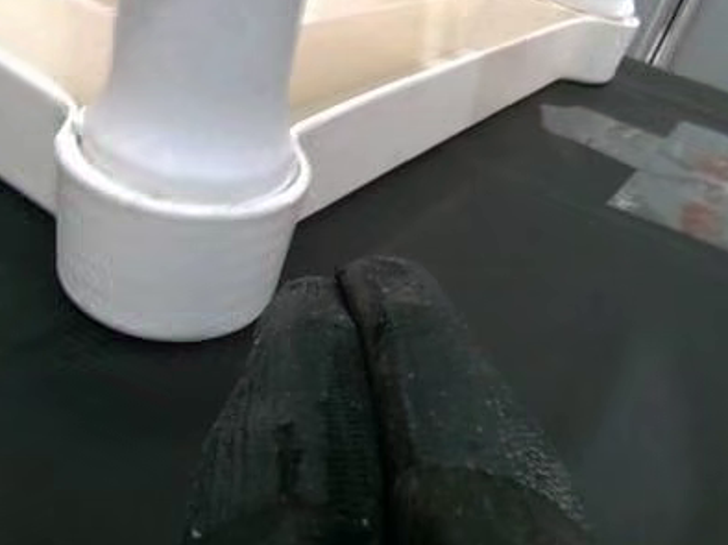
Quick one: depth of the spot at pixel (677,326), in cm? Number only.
24.1
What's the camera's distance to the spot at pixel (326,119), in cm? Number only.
19.0
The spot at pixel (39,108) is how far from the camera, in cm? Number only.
15.7
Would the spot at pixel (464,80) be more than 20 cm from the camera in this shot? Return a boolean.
True
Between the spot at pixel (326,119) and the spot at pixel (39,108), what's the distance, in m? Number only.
0.069
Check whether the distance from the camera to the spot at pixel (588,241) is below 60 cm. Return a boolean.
True
